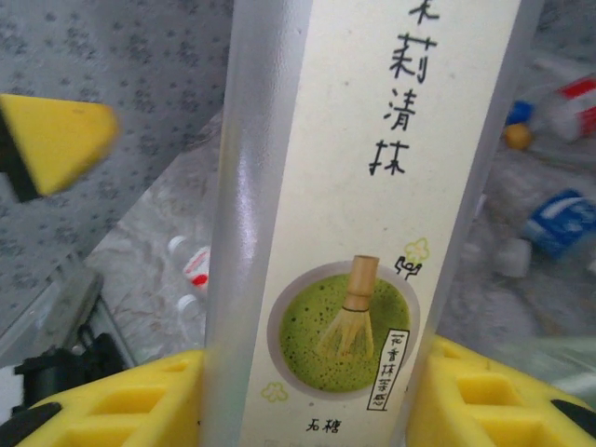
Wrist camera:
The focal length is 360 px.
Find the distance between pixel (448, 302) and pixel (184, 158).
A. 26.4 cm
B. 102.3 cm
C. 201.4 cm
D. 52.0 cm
D
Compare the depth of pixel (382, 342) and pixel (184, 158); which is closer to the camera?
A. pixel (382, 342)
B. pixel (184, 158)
A
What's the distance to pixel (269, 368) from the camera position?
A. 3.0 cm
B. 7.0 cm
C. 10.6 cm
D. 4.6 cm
B
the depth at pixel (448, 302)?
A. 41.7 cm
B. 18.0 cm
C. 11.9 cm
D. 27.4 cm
A
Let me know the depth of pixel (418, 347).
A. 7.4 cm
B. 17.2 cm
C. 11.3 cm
A
